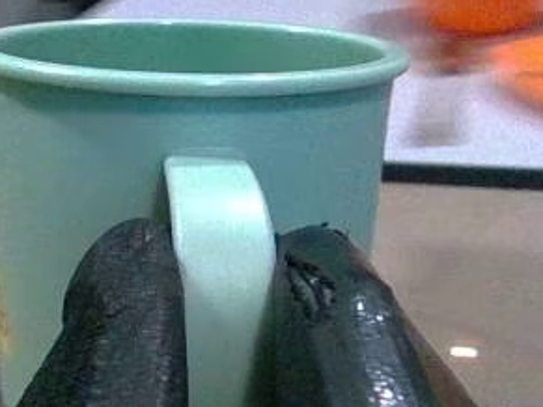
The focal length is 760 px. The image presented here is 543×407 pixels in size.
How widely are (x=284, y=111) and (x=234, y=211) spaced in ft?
0.088

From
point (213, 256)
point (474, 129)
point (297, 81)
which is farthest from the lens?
point (474, 129)

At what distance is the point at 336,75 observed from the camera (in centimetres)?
11.3

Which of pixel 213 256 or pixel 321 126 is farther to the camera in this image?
pixel 321 126

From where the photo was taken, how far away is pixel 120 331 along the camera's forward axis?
6.8cm

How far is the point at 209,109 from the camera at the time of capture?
0.344ft

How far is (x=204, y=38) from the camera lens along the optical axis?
0.175 metres

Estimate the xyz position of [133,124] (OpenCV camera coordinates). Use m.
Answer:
(-0.019, -0.011, 0.105)

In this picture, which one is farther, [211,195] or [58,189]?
[58,189]

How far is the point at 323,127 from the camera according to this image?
0.379 ft

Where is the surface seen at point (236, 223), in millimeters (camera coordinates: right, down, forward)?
(-4, 2, 86)

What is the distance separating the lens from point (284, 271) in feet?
0.269

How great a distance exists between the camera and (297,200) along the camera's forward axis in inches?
4.64

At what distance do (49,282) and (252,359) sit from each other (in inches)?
2.02

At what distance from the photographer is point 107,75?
4.00 inches

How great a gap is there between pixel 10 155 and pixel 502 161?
15.39 inches

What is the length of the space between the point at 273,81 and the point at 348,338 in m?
0.048

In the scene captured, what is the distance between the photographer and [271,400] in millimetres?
87

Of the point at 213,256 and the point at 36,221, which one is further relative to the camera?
the point at 36,221

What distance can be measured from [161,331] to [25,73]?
55 mm

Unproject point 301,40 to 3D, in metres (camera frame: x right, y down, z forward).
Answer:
(0.006, -0.035, 0.165)

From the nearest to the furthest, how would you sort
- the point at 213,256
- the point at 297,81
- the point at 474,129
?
the point at 213,256 < the point at 297,81 < the point at 474,129
